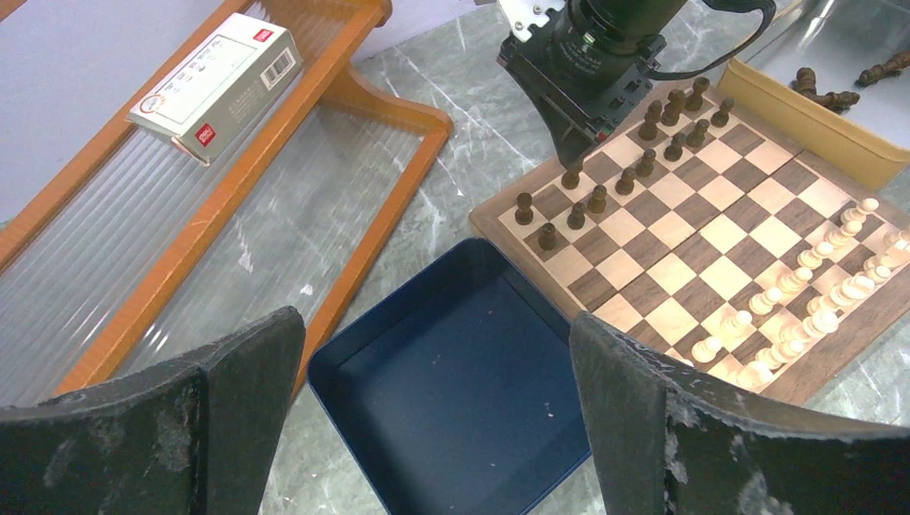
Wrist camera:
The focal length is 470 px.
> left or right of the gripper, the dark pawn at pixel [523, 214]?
Confirmed: right.
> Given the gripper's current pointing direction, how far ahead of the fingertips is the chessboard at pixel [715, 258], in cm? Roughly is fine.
Looks like 17 centimeters.
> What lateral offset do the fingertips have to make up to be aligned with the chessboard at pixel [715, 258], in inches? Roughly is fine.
9 inches right, roughly.
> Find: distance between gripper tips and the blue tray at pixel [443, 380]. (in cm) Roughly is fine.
About 26 centimeters from the blue tray at pixel [443, 380].
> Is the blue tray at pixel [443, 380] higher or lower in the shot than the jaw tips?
In the shot, the blue tray at pixel [443, 380] appears lower than the jaw tips.
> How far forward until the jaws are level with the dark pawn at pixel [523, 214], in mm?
218 millimeters more.
